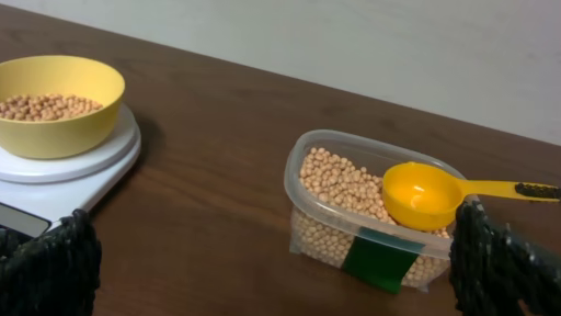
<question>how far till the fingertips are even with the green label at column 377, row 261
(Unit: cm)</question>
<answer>about 12.9 cm</answer>
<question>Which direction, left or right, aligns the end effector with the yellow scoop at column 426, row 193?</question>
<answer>right</answer>
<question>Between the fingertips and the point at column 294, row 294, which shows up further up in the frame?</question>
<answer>the fingertips</answer>
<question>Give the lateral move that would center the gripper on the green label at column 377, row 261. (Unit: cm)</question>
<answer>right 8.2 cm</answer>
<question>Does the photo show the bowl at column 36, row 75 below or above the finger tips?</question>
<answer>above</answer>
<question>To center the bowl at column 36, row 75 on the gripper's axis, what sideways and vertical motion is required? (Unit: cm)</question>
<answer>left 22.2 cm and down 2.9 cm</answer>
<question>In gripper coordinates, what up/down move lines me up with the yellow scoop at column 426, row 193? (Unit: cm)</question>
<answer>down 11.6 cm</answer>
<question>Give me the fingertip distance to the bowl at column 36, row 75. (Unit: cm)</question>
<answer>about 33.6 cm</answer>
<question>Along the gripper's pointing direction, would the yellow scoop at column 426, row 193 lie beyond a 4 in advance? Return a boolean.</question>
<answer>true</answer>
